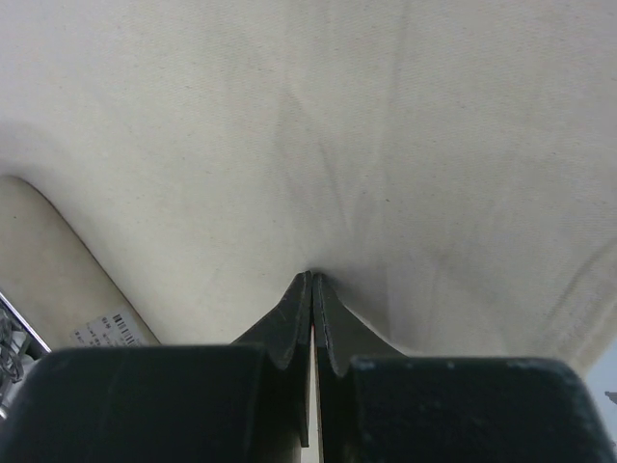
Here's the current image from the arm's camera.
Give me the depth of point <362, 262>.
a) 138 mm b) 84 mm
a
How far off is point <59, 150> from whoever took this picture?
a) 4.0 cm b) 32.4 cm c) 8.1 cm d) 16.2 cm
d
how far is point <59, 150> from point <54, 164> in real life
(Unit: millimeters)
8 mm
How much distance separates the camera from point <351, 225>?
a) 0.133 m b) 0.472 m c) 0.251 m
a
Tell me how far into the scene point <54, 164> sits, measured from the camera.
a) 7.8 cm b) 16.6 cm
b
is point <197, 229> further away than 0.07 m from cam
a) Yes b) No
a
